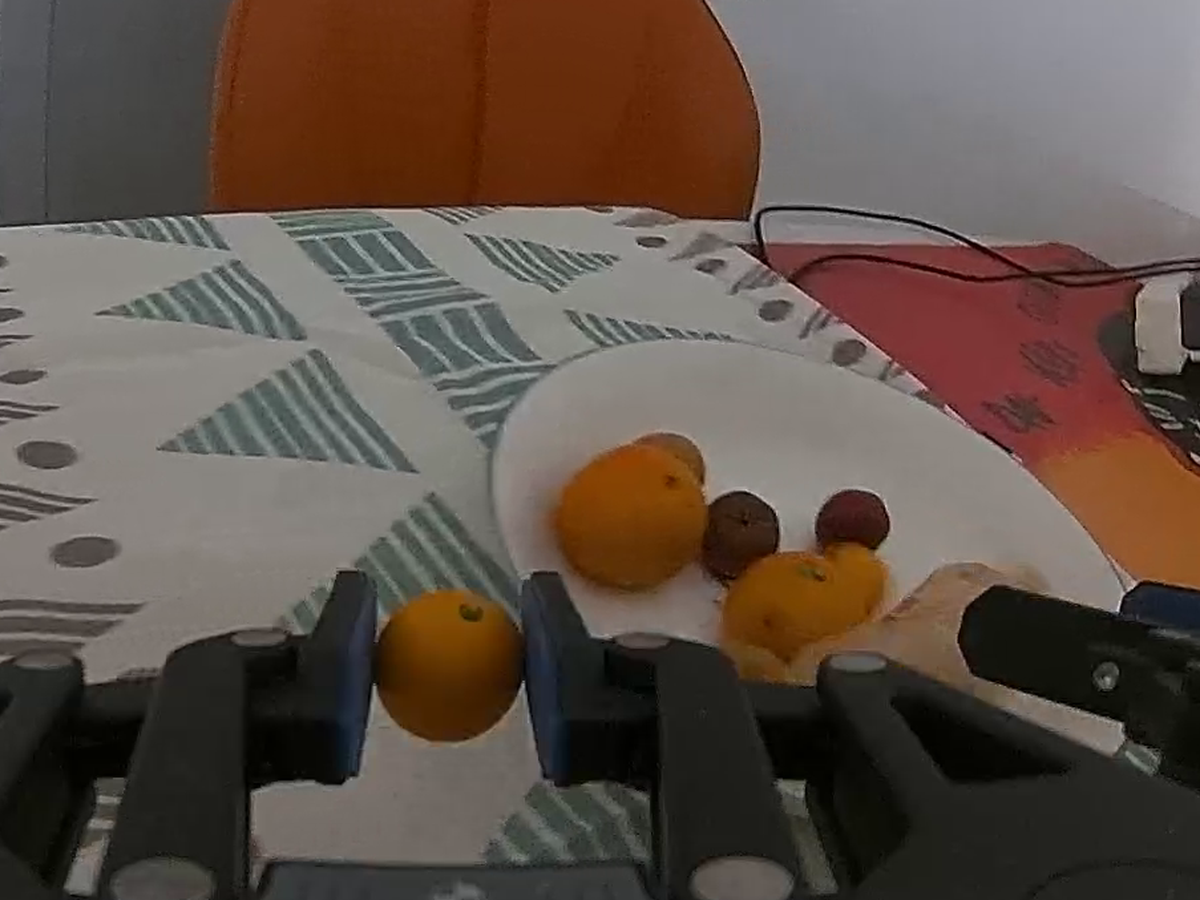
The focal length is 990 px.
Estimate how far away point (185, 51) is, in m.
1.542
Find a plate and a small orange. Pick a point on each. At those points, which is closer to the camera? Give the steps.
Plate: at (778, 424), depth ≈ 33.5 cm
Small orange: at (452, 646), depth ≈ 12.7 cm
Depths: 12.7 < 33.5
Closer: small orange
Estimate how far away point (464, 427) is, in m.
0.335
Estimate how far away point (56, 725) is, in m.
0.083
